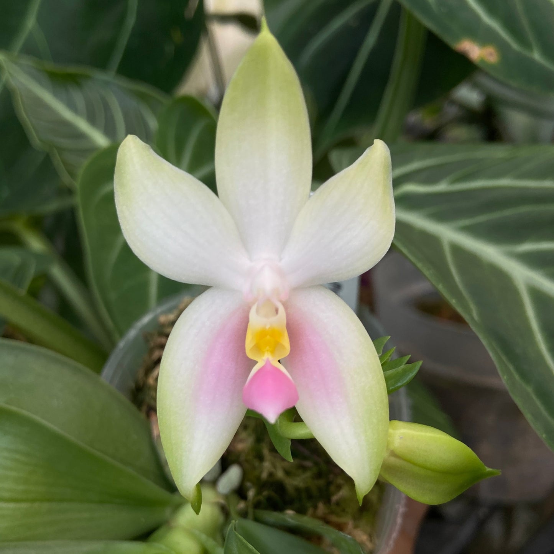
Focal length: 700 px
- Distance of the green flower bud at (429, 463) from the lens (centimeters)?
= 10
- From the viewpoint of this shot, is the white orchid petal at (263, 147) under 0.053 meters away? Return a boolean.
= False
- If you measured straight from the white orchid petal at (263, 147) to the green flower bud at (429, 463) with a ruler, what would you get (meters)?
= 0.05
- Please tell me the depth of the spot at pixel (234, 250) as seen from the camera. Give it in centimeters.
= 10
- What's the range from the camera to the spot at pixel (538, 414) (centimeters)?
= 11
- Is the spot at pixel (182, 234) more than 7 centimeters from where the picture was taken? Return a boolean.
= True
